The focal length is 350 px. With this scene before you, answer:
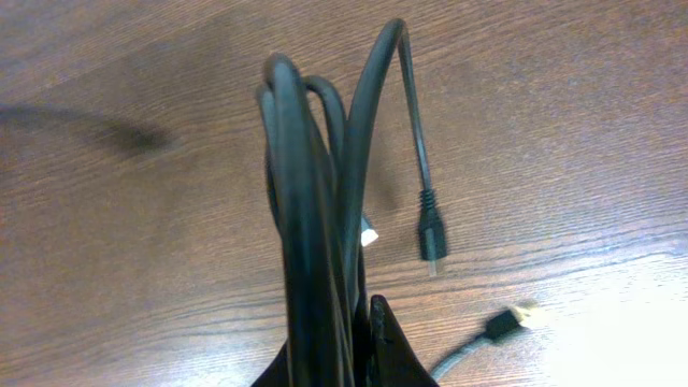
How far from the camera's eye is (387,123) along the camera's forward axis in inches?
10.62

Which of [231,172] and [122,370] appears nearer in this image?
[231,172]

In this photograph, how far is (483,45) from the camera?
0.828ft

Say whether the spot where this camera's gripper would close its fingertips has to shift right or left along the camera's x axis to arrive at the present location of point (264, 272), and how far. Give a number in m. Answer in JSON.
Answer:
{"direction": "left", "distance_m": 0.065}

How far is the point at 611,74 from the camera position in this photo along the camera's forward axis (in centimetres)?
23.5

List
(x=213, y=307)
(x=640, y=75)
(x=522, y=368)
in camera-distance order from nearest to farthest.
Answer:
(x=640, y=75) < (x=522, y=368) < (x=213, y=307)

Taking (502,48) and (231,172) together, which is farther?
(231,172)

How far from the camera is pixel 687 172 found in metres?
0.23

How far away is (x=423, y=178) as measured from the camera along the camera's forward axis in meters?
0.27

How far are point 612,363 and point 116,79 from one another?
0.47 m

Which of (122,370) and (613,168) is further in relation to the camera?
(122,370)

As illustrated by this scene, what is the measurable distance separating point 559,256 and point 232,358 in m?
0.28

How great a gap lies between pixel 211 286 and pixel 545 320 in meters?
0.27

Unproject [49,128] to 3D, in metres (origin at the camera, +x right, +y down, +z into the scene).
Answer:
(-0.289, -0.063, 0.343)

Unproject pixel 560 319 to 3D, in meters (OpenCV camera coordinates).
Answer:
(0.158, 0.092, 0.248)

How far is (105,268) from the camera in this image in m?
0.33

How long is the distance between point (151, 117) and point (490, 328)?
1.105 ft

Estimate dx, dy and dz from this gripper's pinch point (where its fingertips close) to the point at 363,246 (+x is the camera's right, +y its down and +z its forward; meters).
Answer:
(0.018, 0.008, 0.182)

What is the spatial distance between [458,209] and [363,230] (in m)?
0.07

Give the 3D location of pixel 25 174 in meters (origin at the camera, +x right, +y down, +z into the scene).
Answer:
(-0.322, -0.018, 0.352)

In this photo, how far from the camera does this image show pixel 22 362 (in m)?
0.36

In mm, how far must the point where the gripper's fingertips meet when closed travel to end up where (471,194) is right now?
193

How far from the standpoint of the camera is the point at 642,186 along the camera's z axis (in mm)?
234

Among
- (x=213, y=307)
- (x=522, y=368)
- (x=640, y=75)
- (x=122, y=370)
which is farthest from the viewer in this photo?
(x=122, y=370)

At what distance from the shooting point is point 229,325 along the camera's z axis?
12.09 inches

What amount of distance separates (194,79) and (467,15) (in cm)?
23.0

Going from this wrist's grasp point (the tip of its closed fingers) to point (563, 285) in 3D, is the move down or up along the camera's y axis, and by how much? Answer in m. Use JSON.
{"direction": "down", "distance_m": 0.032}
